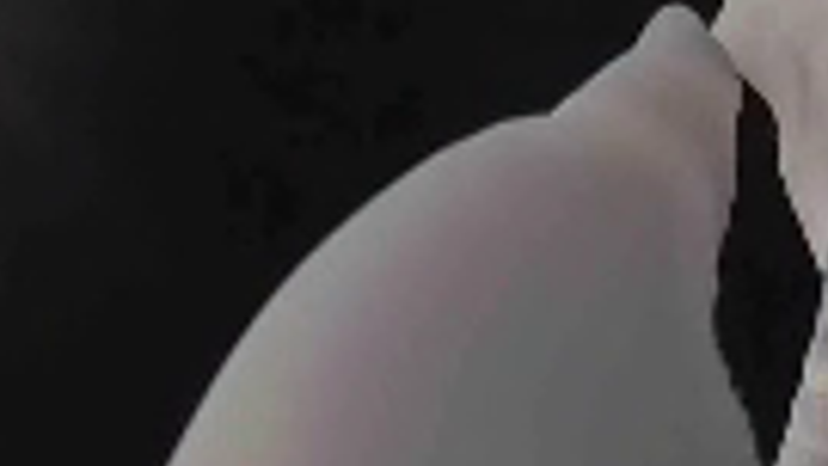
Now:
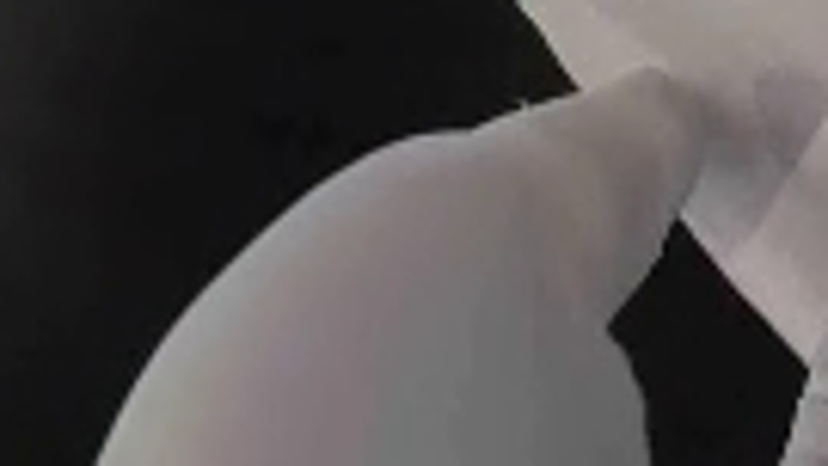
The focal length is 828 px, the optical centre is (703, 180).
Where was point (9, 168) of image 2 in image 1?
[36, 80]
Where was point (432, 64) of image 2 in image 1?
[466, 42]
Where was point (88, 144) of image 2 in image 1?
[116, 69]
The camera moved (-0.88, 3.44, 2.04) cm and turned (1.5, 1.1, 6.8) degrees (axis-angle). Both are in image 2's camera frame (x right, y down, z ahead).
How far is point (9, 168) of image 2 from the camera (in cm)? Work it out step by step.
Match in image 1: (36, 80)
Lens distortion: too large to triangulate
Depth ≈ 83.3 cm
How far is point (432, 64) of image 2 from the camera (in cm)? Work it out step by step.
Match in image 1: (466, 42)
Lens distortion: too large to triangulate
Depth ≈ 76.7 cm
